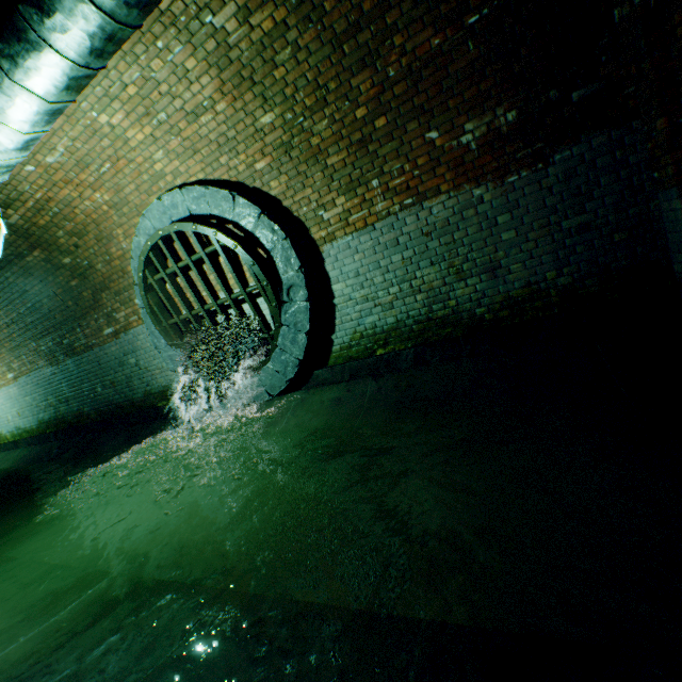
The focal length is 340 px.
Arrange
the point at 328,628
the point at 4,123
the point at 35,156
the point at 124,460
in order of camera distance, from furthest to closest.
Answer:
1. the point at 124,460
2. the point at 35,156
3. the point at 4,123
4. the point at 328,628

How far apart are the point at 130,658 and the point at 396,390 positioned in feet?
10.5

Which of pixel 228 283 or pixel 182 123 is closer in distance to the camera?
pixel 182 123

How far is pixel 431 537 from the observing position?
2.14 m

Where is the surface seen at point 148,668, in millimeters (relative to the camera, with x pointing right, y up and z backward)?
(-947, -1614, -1680)

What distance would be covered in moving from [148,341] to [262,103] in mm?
4792

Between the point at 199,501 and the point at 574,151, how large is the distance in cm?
526

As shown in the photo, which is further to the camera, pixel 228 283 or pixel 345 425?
pixel 228 283

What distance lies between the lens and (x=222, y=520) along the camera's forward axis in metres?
3.17

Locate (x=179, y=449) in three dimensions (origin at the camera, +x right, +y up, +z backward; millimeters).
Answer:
(-2582, -1730, -5453)

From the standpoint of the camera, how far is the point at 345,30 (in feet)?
11.1

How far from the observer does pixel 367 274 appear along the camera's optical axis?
450 centimetres

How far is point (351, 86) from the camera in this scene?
12.2 ft

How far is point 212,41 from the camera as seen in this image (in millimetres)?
3508

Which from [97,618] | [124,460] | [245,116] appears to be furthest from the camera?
[124,460]

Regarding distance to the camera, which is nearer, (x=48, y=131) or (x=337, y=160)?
(x=48, y=131)

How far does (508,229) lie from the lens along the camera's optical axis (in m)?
3.72

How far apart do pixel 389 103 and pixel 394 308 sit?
7.53 feet

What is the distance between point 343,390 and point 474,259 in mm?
2344

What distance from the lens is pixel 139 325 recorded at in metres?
6.64

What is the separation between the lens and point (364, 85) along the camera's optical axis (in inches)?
145

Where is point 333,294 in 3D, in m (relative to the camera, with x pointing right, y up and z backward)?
(-0.11, 0.65, -4.78)

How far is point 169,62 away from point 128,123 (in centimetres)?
104
